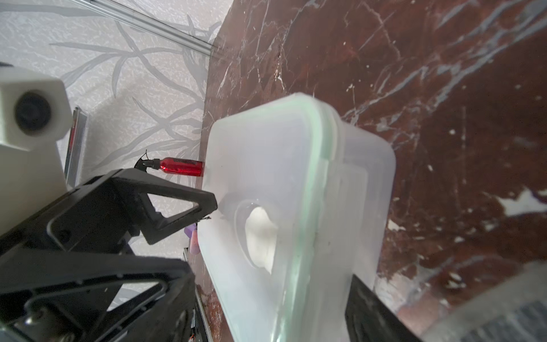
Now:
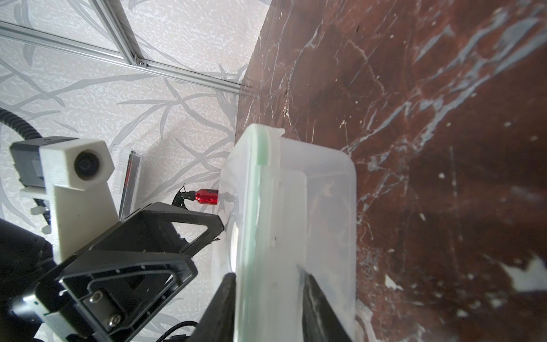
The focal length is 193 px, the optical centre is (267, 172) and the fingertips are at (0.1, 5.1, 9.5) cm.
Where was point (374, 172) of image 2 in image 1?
[383, 132]
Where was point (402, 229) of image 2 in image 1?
[409, 180]
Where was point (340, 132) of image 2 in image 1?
[347, 96]
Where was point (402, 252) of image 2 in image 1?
[407, 199]
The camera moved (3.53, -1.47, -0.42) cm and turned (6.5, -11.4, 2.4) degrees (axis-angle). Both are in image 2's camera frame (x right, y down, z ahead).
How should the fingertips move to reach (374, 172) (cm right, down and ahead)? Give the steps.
Match in image 1: (383, 132)
Lens distortion: small
With the camera's turn undone = (383, 132) rotated by (-6.5, 11.4, -2.4) degrees = (438, 144)
Shift in x = 438 − 374 = 64 px
Pixels from centre = 438 − 267 = 171 px
Depth = (focal length × move right − pixels from centre × move ahead) ÷ shift = (193 × 3.53 − 171 × (-0.42)) ÷ 64 = (681.29 − (-71.82)) ÷ 64 = 753.11 ÷ 64 = 11.8 cm
Right of the camera = (x − centre x) × depth ÷ focal length = (374 − 267) × 11.8 ÷ 193 = 6.5 cm
Down from the camera = (y − centre y) × depth ÷ focal length = (172 − 172) × 11.8 ÷ 193 = 0.0 cm
Offset = (right, down, depth) − fingertips = (6.5, 0.0, 11.8) − (0.1, 5.1, 9.5) = (6.4, -5.1, 2.3) cm
Between the fingers? no
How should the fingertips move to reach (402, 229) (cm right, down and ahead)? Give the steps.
Match in image 1: (409, 180)
Lens distortion: small
With the camera's turn undone = (409, 180) rotated by (-6.5, 11.4, -2.4) degrees = (482, 198)
Shift in x = 482 − 402 = 80 px
Pixels from centre = 482 − 267 = 215 px
Depth = (focal length × move right − pixels from centre × move ahead) ÷ shift = (193 × 3.53 − 215 × (-0.42)) ÷ 80 = (681.29 − (-90.3)) ÷ 80 = 771.59 ÷ 80 = 9.6 cm
Right of the camera ≈ 6.8 cm
Down from the camera ≈ 2.7 cm
Offset = (right, down, depth) − fingertips = (6.8, 2.7, 9.6) − (0.1, 5.1, 9.5) = (6.7, -2.4, 0.1) cm
Between the fingers? no
